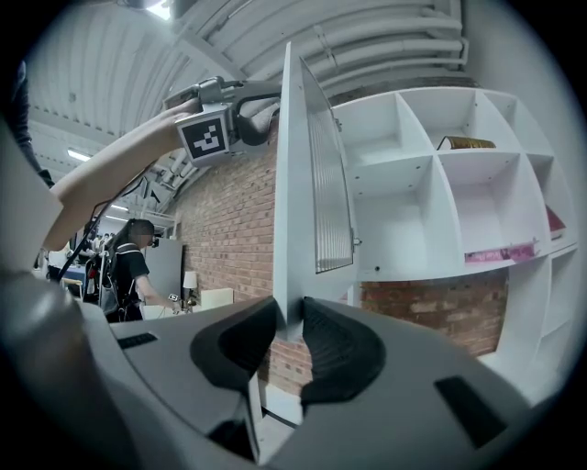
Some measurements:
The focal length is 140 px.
| closest to lens, the point at x=391, y=254 or the point at x=278, y=206 | the point at x=278, y=206 |
| the point at x=301, y=119–the point at x=247, y=242 distance | 97.3cm |
| 3D dist the point at x=279, y=213 to the point at x=260, y=184 | 103.8cm |
| depth at the point at x=182, y=164 | 163.4cm |
| closest to lens, the point at x=279, y=213 or the point at x=247, y=242 | the point at x=279, y=213 |
| straight-line distance the point at x=391, y=254 to the point at x=278, y=206 | 55.6cm |
